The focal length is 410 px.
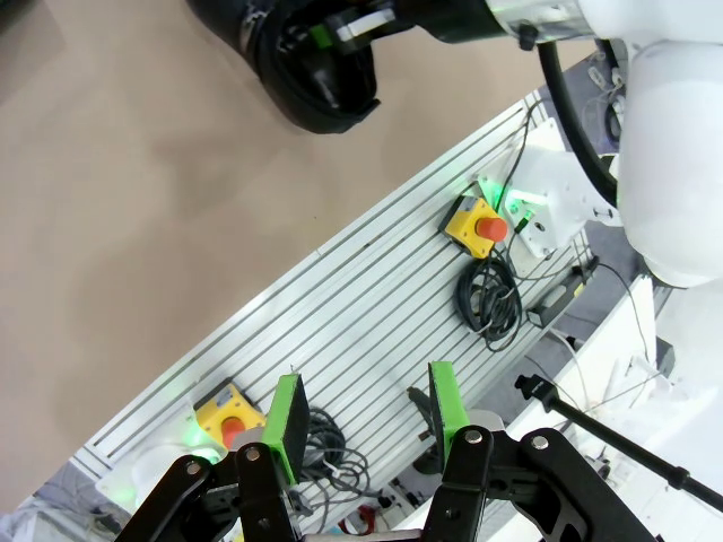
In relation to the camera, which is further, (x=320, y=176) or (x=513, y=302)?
(x=513, y=302)

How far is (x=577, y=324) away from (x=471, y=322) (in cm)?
174.0

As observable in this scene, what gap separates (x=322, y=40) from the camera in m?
0.255

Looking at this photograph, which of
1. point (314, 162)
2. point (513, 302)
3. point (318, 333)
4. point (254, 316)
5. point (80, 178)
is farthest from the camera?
point (513, 302)

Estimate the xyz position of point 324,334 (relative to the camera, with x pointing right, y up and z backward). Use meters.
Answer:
(-0.059, -0.090, -0.628)

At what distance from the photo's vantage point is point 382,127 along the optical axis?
440mm

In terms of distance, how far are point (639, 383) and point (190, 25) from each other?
1.211 m

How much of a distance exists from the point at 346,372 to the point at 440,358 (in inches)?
7.35

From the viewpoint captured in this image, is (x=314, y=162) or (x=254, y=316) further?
(x=254, y=316)

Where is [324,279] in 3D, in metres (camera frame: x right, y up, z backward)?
(-0.056, -0.004, -0.606)

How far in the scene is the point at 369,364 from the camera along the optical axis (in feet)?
2.214

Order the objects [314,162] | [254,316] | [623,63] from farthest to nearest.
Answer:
[623,63], [254,316], [314,162]

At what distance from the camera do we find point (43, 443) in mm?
344

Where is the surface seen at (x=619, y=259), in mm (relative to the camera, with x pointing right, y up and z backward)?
(1671, 115, -2306)

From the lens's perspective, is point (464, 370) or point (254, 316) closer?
point (254, 316)

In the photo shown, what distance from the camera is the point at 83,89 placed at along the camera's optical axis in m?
0.295

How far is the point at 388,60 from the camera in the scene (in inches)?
16.64

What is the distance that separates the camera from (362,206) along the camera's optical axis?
1.489 feet

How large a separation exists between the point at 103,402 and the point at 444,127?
51.2cm

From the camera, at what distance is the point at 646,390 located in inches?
35.87

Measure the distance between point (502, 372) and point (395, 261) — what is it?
1.246ft

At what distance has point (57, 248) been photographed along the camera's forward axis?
32.1 centimetres

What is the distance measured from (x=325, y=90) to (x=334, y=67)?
0.066ft
